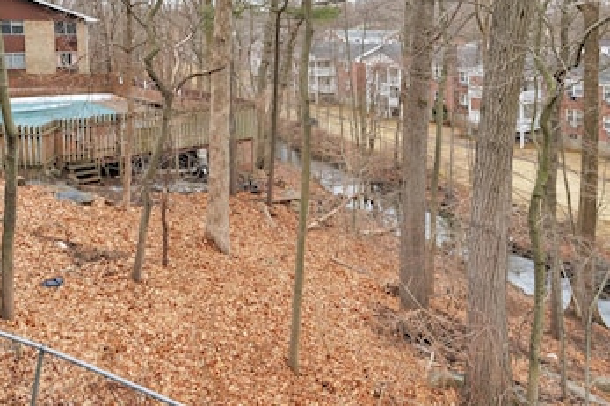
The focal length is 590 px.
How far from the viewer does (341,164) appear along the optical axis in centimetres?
2433

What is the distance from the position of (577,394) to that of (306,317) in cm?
375

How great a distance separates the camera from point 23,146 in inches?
470

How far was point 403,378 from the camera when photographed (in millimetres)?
7103

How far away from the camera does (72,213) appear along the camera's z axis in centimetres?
1000

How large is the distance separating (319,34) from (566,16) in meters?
22.2

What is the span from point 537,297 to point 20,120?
15869mm

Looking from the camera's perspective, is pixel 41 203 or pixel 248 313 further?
pixel 41 203

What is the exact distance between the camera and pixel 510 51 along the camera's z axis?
5.80m

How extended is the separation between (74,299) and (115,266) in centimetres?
144

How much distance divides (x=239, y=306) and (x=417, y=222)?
3031 mm

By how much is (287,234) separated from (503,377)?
24.1 feet

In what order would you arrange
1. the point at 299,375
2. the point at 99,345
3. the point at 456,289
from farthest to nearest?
the point at 456,289, the point at 299,375, the point at 99,345

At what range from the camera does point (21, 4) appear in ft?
82.6

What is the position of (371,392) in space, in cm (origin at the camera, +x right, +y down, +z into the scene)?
(67, 200, 655)

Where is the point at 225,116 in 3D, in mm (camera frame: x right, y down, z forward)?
(-1361, -1468, 9865)

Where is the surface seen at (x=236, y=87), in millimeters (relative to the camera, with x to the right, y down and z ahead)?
(-2789, -4671, 23294)

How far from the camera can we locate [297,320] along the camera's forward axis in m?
6.56

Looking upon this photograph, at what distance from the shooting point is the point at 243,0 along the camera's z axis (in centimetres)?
1781

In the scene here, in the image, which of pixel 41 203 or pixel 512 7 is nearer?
pixel 512 7

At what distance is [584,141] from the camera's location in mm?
11826

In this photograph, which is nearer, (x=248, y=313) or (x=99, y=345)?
(x=99, y=345)

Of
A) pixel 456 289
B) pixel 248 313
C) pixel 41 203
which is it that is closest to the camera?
pixel 248 313
